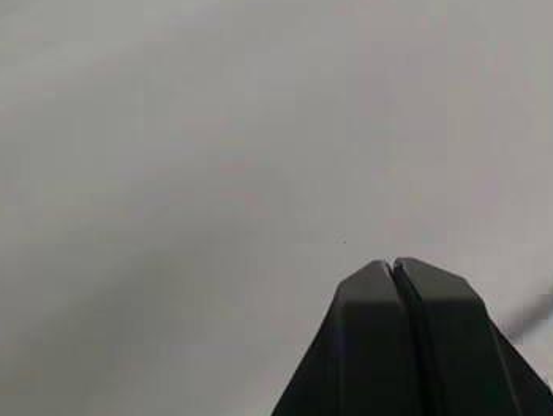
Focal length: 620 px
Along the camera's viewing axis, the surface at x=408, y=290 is eight centimetres out.
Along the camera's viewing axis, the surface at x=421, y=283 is eight centimetres out.
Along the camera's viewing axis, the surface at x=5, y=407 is twenty centimetres out.
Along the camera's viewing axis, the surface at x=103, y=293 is twenty-one centimetres out.
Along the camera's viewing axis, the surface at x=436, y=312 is seven centimetres out.
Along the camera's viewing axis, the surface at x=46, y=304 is twenty-one centimetres out.
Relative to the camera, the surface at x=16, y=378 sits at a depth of twenty centimetres.
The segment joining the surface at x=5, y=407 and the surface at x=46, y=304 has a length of three centimetres.
